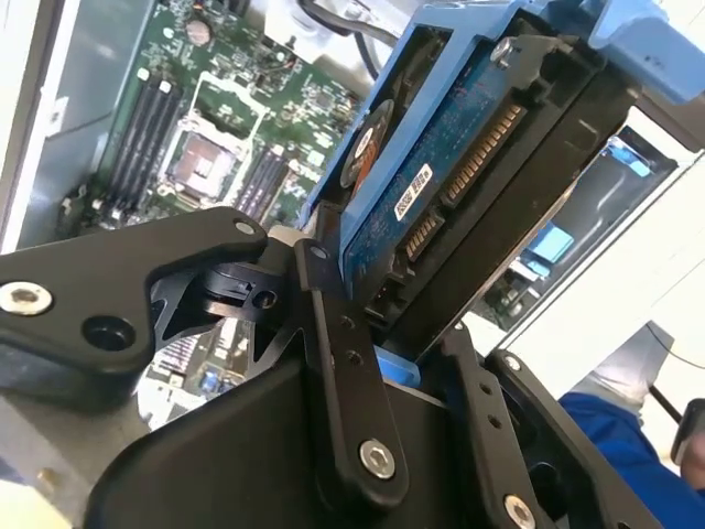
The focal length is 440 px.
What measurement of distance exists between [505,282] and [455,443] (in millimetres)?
350

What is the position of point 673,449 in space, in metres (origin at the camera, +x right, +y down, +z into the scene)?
(0.856, 0.496, 1.143)

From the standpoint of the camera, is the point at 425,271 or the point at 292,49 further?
the point at 292,49

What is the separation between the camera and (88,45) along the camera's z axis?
299 mm

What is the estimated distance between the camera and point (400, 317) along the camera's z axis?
0.365 ft

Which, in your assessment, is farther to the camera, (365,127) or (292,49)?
(292,49)

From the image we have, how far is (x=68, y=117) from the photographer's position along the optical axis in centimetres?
33.1

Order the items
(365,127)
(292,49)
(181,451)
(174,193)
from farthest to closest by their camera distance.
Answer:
(174,193)
(292,49)
(365,127)
(181,451)

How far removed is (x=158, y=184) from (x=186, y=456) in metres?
0.46

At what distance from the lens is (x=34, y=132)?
11.56 inches

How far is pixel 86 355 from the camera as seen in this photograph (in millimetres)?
62

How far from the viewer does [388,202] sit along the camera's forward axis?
12.3 cm

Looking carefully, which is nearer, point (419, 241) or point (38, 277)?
point (38, 277)

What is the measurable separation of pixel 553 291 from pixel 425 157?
30.6 cm

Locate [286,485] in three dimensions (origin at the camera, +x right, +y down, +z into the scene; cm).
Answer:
(-0.9, 3.3, 6.4)

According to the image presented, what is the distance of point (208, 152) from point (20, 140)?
0.17 meters

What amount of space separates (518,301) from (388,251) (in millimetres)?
327

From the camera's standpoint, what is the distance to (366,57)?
1.359ft

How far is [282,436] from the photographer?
7.1 centimetres

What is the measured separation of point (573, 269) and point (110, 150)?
0.46m

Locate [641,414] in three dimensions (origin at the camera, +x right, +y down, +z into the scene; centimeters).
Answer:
(78.3, 41.1, 115.9)

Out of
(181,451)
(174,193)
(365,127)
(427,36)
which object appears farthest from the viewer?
(174,193)

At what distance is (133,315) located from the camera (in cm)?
7.1
